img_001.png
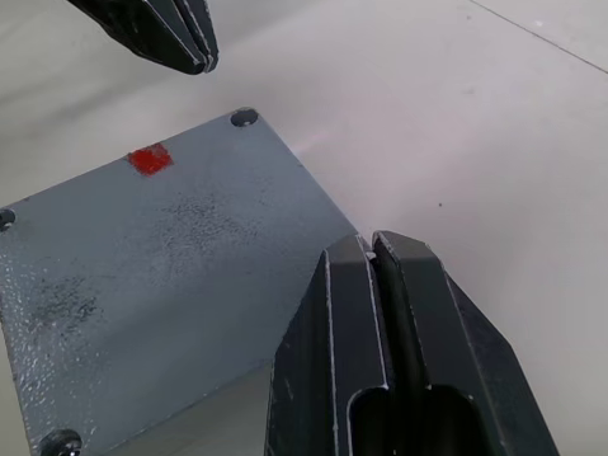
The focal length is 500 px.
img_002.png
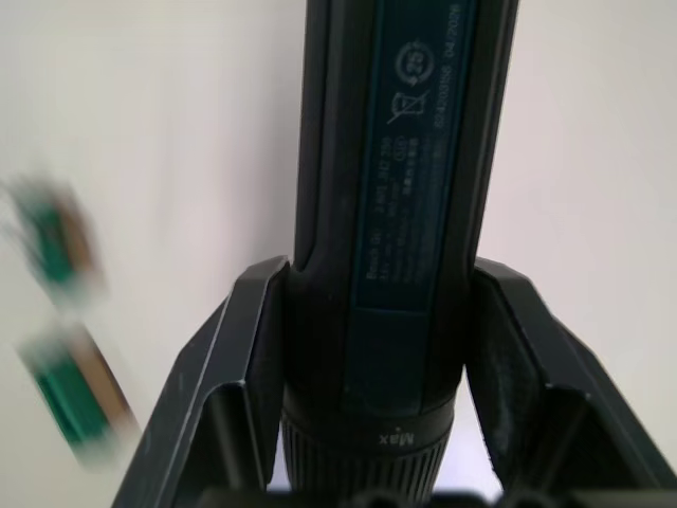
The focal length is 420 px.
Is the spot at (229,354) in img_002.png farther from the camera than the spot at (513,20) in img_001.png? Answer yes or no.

No

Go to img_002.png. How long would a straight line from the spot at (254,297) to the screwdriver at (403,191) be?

3.1 centimetres

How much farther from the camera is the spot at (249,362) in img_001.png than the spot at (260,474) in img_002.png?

3.0 centimetres

